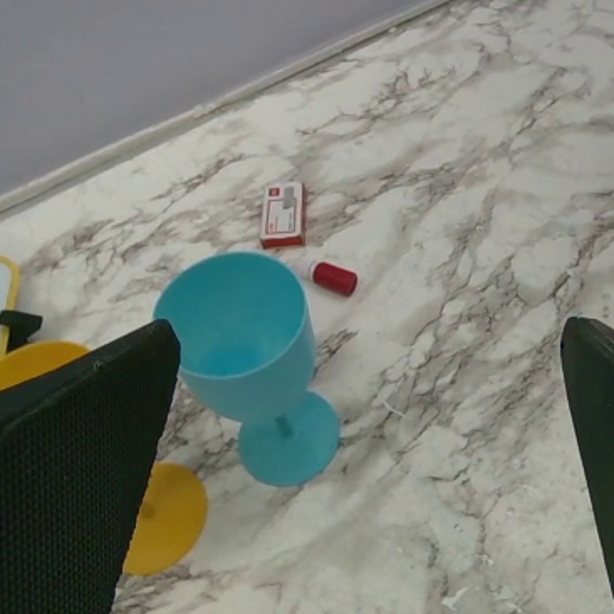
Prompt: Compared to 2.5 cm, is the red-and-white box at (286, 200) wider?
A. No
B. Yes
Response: B

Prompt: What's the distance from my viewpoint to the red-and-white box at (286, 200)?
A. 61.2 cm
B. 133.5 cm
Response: A

